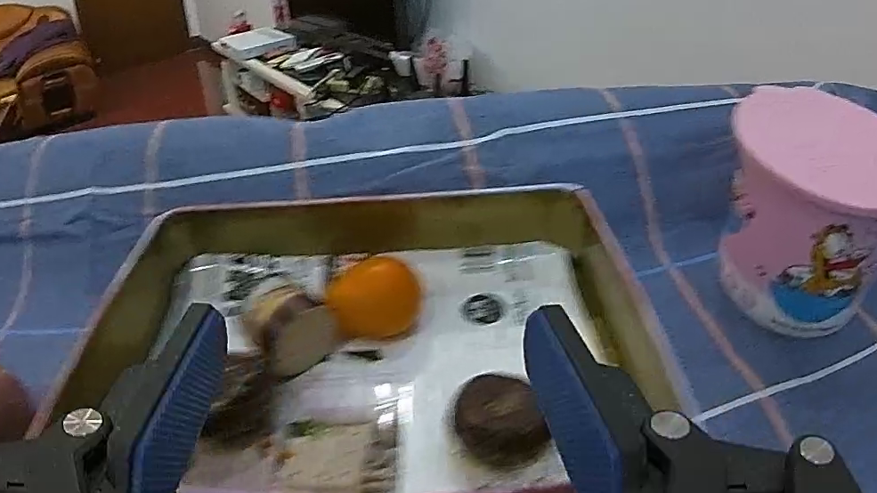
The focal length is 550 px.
Query: If the arm must grab whichever item is horizontally nearer the left edge of the image, which does it take, the orange @ (373, 297) or the whole pink cup?
Result: the orange
Query: Counting sideways only, which of the whole pink cup or the orange @ (373, 297) sits farther from the right side of the frame?
Result: the orange
